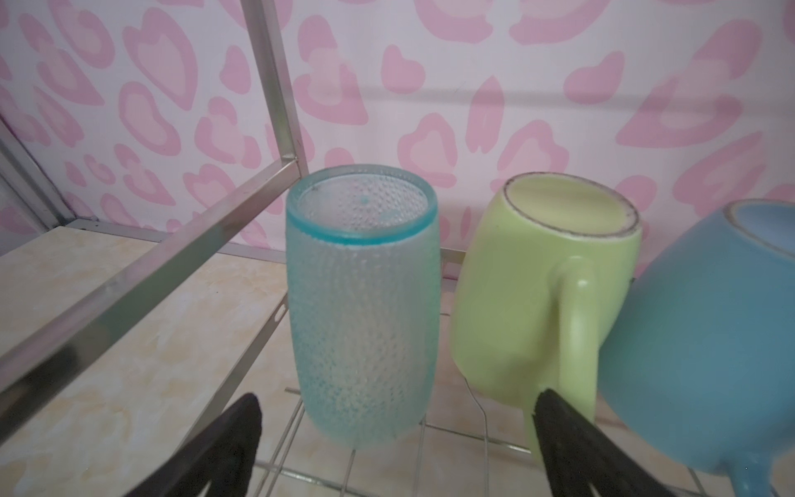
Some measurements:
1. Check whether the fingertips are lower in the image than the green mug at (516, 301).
yes
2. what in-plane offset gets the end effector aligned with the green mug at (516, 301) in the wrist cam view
right 5.6 centimetres, up 1.3 centimetres
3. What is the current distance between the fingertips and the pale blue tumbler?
3.3 centimetres
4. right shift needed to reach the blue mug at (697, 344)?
yes
